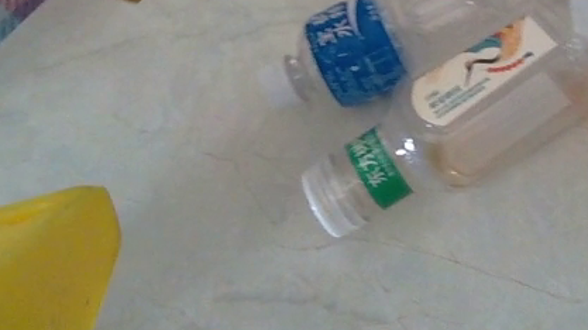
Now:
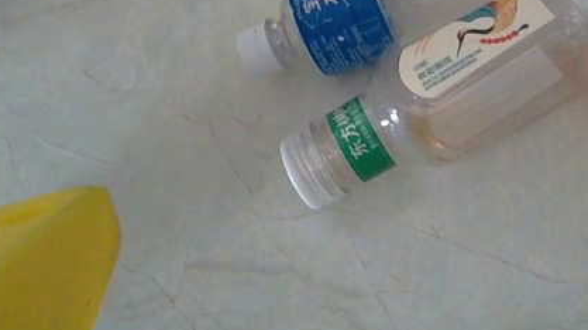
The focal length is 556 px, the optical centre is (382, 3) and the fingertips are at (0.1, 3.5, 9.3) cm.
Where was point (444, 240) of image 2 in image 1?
[463, 264]
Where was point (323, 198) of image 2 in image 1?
[345, 226]
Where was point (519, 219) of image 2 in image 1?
[534, 241]
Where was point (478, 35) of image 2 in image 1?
[485, 65]
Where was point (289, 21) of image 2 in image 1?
[307, 56]
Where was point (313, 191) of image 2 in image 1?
[335, 220]
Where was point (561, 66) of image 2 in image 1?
[567, 91]
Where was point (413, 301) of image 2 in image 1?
[435, 325]
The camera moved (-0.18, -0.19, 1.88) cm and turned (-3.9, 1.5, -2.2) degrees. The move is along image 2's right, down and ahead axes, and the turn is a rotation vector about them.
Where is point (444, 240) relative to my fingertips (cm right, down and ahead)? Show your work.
In image 1: (463, 264)
Lens distortion: small
With the camera's turn undone = (463, 264) rotated by (3.9, -1.5, 2.2) degrees = (437, 221)
Shift in y = 221 - 240 = -19 px
Pixels from centre = 221 - 3 = 218 px
Depth = (focal length * move down - pixels from centre * move ahead) / shift = (556 * (-0.19) - 218 * 1.88) / (-19) = (-105.64 - 409.84) / (-19) = -515.48 / (-19) = 27.1 cm
Right of the camera = (x - centre x) * depth / focal length = (444 - 382) * 27.1 / 556 = 3.0 cm
Down from the camera = (y - centre y) * depth / focal length = (240 - 3) * 27.1 / 556 = 11.6 cm
Offset = (right, down, depth) - fingertips = (3.0, 11.6, 27.1) - (0.1, 3.5, 9.3) = (2.9, 8.1, 17.8) cm
Would closing now pinch that exact spot? no
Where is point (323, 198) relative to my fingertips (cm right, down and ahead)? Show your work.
In image 1: (345, 226)
Lens distortion: small
With the camera's turn undone = (345, 226) rotated by (3.9, -1.5, 2.2) degrees = (324, 182)
Shift in y = 182 - 198 = -16 px
Pixels from centre = 182 - 3 = 179 px
Depth = (focal length * move down - pixels from centre * move ahead) / shift = (556 * (-0.19) - 179 * 1.88) / (-16) = (-105.64 - 336.52) / (-16) = -442.16 / (-16) = 27.6 cm
Right of the camera = (x - centre x) * depth / focal length = (323 - 382) * 27.6 / 556 = -2.9 cm
Down from the camera = (y - centre y) * depth / focal length = (198 - 3) * 27.6 / 556 = 9.7 cm
Offset = (right, down, depth) - fingertips = (-2.9, 9.7, 27.6) - (0.1, 3.5, 9.3) = (-3.0, 6.2, 18.3) cm
Would closing now pinch that exact spot? no
